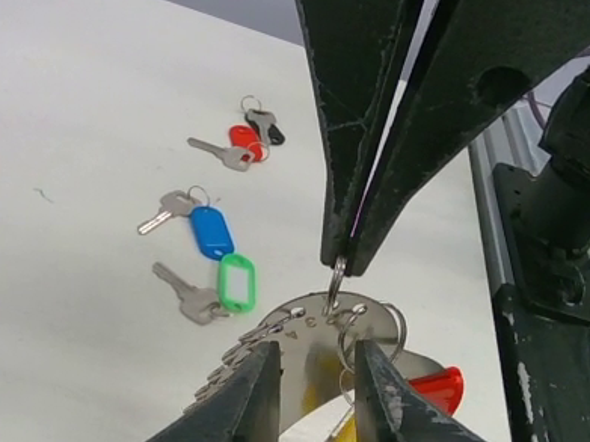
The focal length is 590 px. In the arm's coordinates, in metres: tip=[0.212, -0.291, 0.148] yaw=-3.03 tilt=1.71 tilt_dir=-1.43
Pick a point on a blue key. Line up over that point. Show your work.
Blue key: at (210, 227)
Where the gripper would land: (315, 347)
Gap right in the image ≈ -0.038 m
Gap up in the image ≈ 0.207 m
Image right, in the arm's axes = (cos(yaw), sin(yaw)) = (cos(-3.03), sin(-3.03)) = (-0.994, -0.111)
Image up, in the arm's axes = (-sin(yaw), cos(yaw)) = (0.111, -0.994)
Move = gap right × image right + gap up × image up = -0.038 × (-0.994, -0.111) + 0.207 × (0.111, -0.994) = (0.061, -0.202) m
Goal = tip + move = (0.212, -0.291) + (0.061, -0.202) = (0.273, -0.493) m
Length of the move = √(0.061² + (-0.202)²) = 0.211 m
Already lined up (within 0.02 m)? 0.211 ≥ 0.02, so no
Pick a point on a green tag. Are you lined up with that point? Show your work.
Green tag: at (236, 272)
Where the gripper would land: (315, 347)
Gap right in the image ≈ -0.017 m
Gap up in the image ≈ 0.170 m
Image right, in the arm's axes = (cos(yaw), sin(yaw)) = (cos(-3.03), sin(-3.03)) = (-0.994, -0.111)
Image up, in the arm's axes = (-sin(yaw), cos(yaw)) = (0.111, -0.994)
Move = gap right × image right + gap up × image up = -0.017 × (-0.994, -0.111) + 0.170 × (0.111, -0.994) = (0.036, -0.167) m
Goal = tip + move = (0.212, -0.291) + (0.036, -0.167) = (0.248, -0.458) m
Length of the move = √(0.036² + (-0.167)²) = 0.171 m
Lined up (within 0.02 m)? 0.171 ≥ 0.02, so no
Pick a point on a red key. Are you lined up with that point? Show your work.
Red key: at (243, 136)
Where the gripper would land: (315, 347)
Gap right in the image ≈ -0.028 m
Gap up in the image ≈ 0.328 m
Image right, in the arm's axes = (cos(yaw), sin(yaw)) = (cos(-3.03), sin(-3.03)) = (-0.994, -0.111)
Image up, in the arm's axes = (-sin(yaw), cos(yaw)) = (0.111, -0.994)
Move = gap right × image right + gap up × image up = -0.028 × (-0.994, -0.111) + 0.328 × (0.111, -0.994) = (0.064, -0.323) m
Goal = tip + move = (0.212, -0.291) + (0.064, -0.323) = (0.276, -0.614) m
Length of the move = √(0.064² + (-0.323)²) = 0.329 m
Lined up (within 0.02 m)? 0.329 ≥ 0.02, so no
